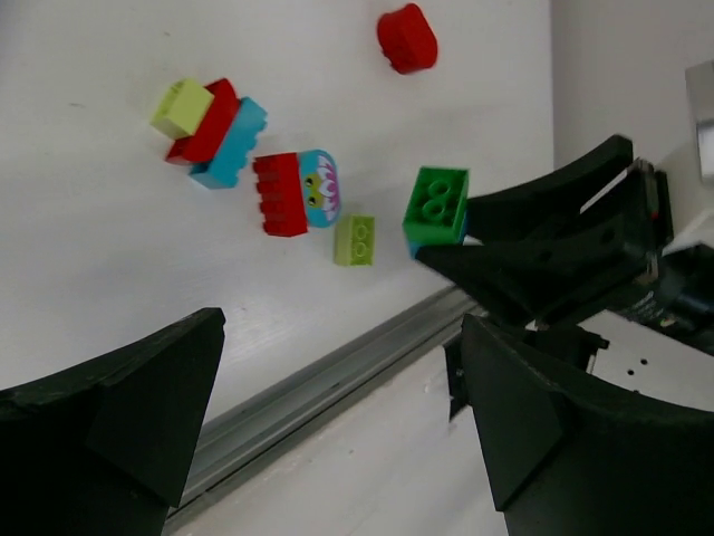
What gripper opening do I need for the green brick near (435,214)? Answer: 3.5 centimetres
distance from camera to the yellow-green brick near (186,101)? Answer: 27.4 centimetres
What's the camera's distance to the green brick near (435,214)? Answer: 26.7 centimetres
